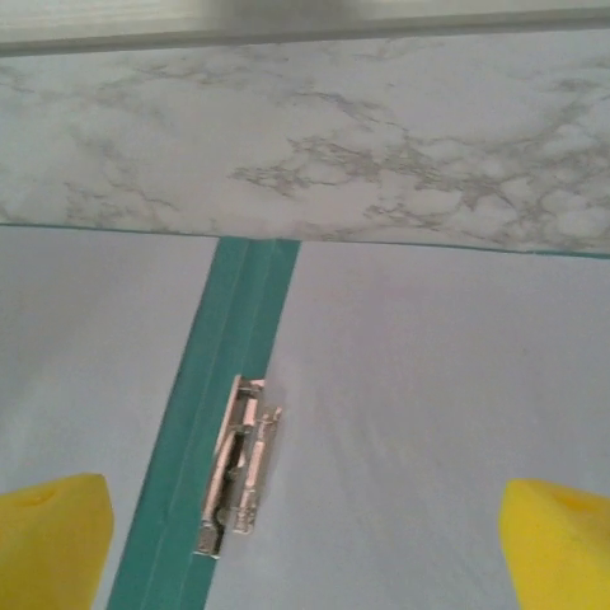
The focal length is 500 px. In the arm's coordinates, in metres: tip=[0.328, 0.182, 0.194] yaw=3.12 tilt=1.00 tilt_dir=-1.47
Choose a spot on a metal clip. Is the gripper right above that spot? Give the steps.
Metal clip: pixel (237, 470)
Going straight down, the gripper lands at: (378, 576)
Gap right in the image ≈ -0.074 m
Gap up in the image ≈ 0.052 m
Image right, in the arm's axes = (cos(yaw), sin(yaw)) = (cos(3.12), sin(3.12)) = (-1.000, 0.022)
Image up, in the arm's axes = (-sin(yaw), cos(yaw)) = (-0.022, -1.000)
Move = gap right · image right + gap up · image up = -0.074 · (-1.000, 0.022) + 0.052 · (-0.022, -1.000) = (0.073, -0.054) m
Target = tip + move = (0.328, 0.182) + (0.073, -0.054) = (0.401, 0.128) m
Length of the move = √(0.073² + (-0.054)²) = 0.091 m
Lined up (within 0.02 m)? 0.091 ≥ 0.02, so no
